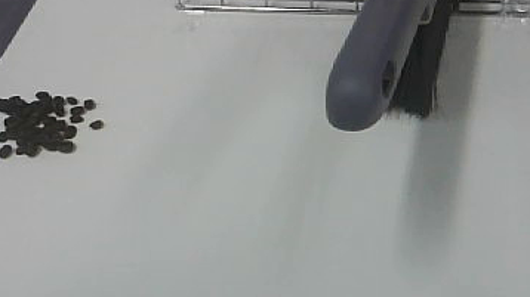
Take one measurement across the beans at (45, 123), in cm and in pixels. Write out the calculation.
Real size ≈ 5.7 cm
Edge pixels: (4, 127), (85, 120)
Apparent size = sqrt((85 - 4)^2 + (127 - 120)^2) = 81 px
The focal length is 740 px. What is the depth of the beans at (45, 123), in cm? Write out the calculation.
Distance = focal length * real size / apparent size = 740 * 5.7 / 81 = 52.1 cm
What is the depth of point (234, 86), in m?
0.535
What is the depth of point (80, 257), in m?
0.444
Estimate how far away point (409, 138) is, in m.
0.484
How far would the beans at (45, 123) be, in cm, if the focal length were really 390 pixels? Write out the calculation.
Distance = focal length * real size / apparent size = 390 * 5.7 / 81 = 27.4 cm
